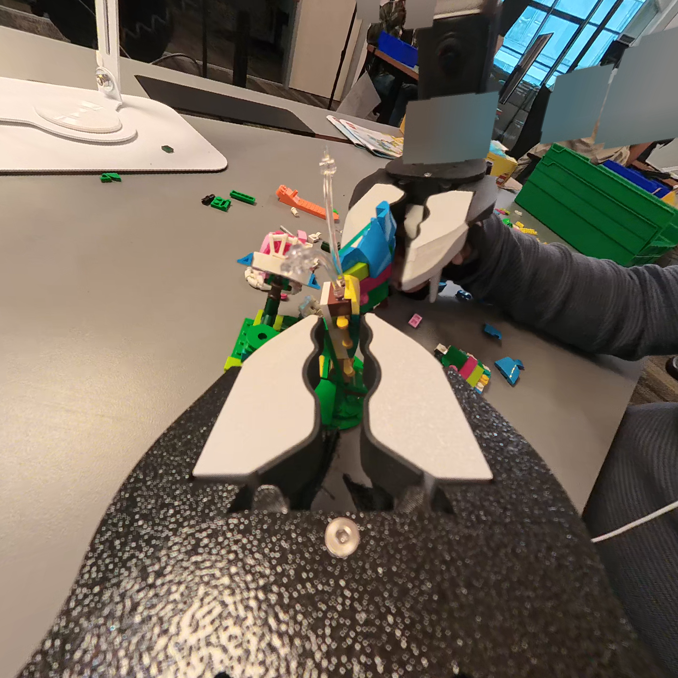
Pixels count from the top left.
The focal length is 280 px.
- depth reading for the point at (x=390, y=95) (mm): 2350
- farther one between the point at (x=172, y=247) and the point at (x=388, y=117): point at (x=388, y=117)
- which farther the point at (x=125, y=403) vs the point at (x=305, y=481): point at (x=125, y=403)
